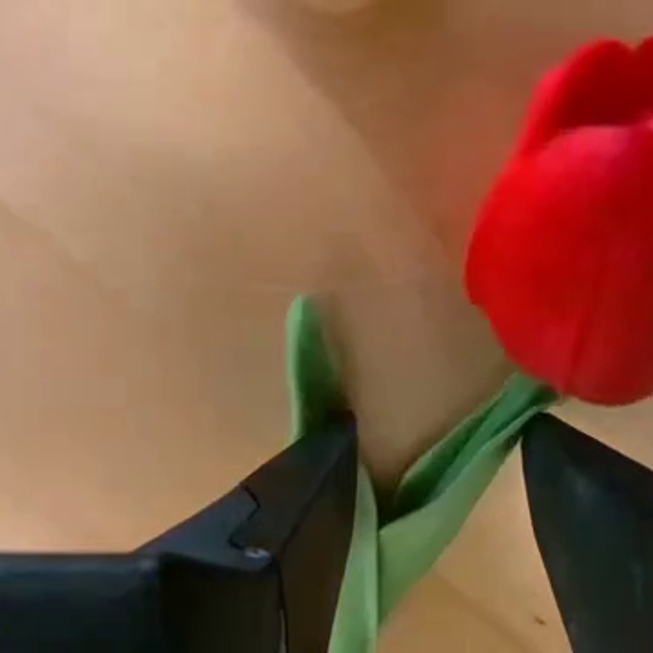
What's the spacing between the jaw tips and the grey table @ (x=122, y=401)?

I don't see a grey table.

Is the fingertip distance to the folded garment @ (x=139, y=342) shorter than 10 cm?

I'd need a view that shows the folded garment, and this one doesn't.

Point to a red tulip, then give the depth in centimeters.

(x=628, y=204), 6.8 cm

